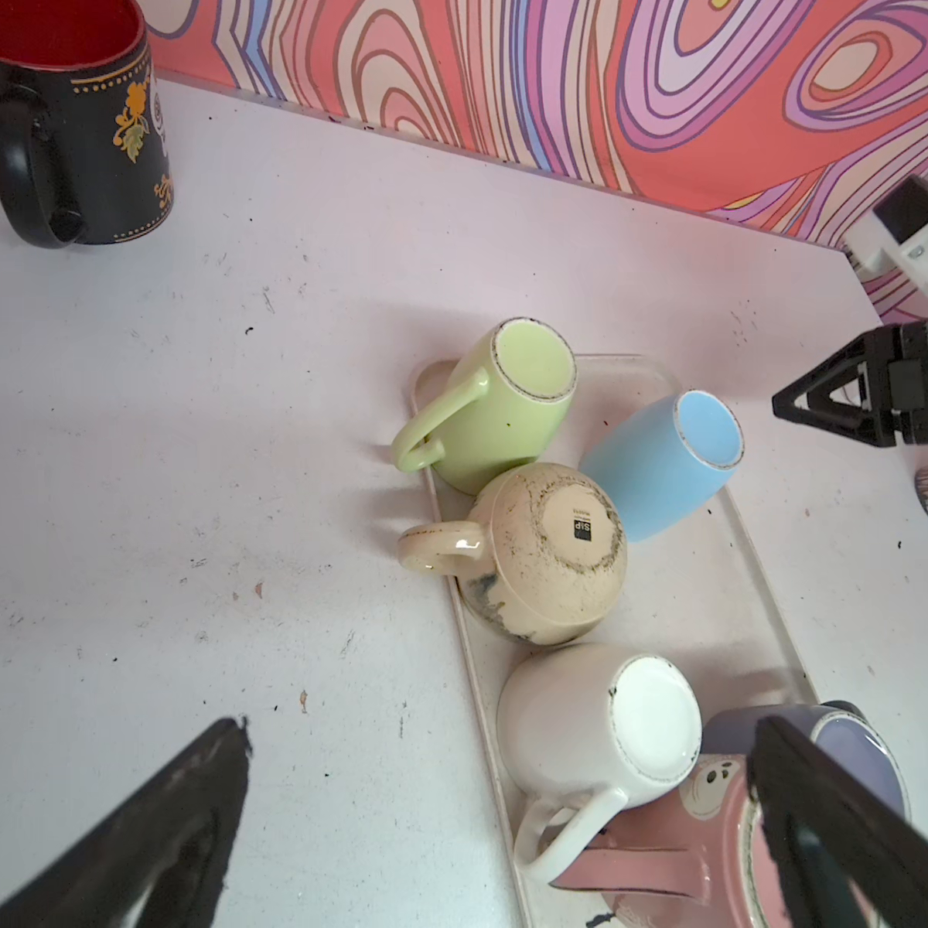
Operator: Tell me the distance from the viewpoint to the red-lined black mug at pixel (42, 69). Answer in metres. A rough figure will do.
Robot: 0.26 m
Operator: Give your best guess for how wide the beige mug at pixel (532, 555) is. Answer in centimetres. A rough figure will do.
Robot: 10 cm
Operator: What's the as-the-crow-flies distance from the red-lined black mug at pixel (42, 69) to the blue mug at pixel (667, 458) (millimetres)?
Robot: 389 mm
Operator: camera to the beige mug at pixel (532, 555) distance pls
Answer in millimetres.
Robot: 274 mm
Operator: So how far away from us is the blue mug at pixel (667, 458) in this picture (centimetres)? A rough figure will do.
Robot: 33 cm
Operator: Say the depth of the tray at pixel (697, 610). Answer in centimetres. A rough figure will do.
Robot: 41 cm
